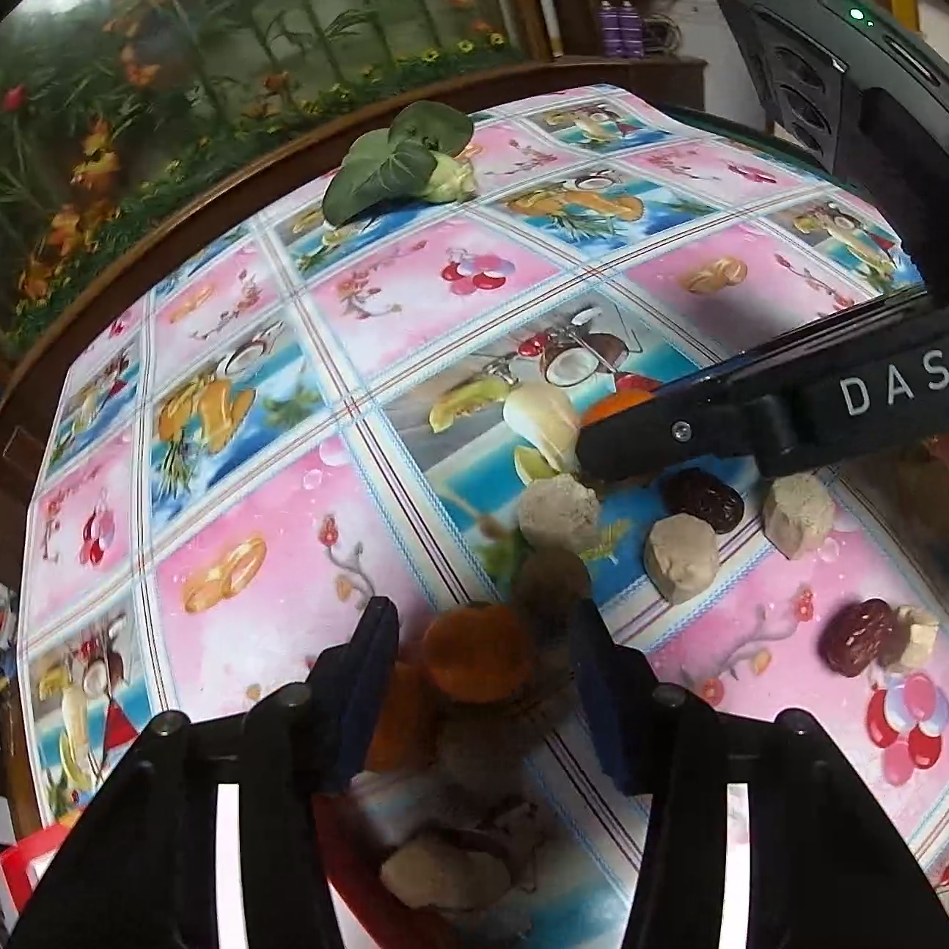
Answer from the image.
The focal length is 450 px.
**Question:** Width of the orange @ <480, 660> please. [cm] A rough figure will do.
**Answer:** 3 centimetres

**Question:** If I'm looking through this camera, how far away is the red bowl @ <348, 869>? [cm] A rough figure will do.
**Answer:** 10 centimetres

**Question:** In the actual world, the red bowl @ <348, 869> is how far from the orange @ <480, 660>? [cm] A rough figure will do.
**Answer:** 9 centimetres

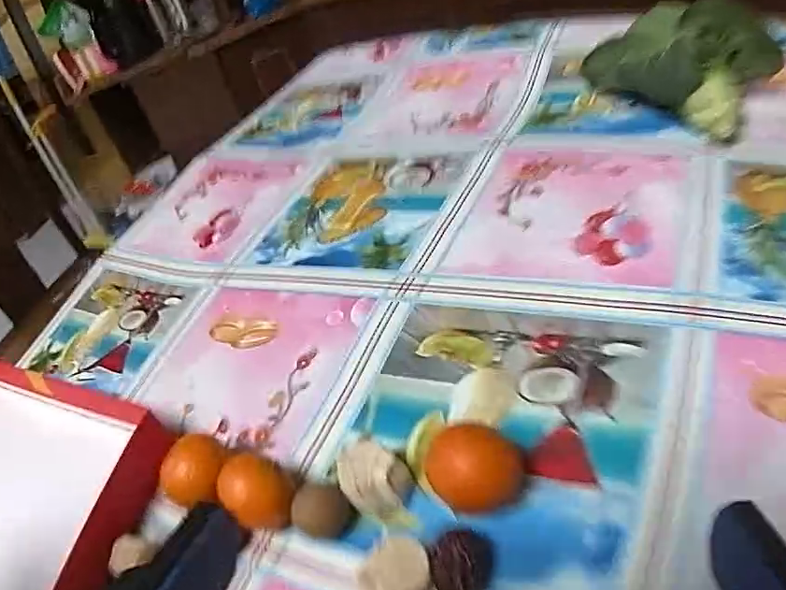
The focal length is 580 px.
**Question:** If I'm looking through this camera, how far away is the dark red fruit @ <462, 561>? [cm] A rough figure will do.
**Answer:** 18 centimetres

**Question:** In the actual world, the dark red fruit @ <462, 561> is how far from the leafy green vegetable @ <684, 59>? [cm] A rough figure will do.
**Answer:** 32 centimetres

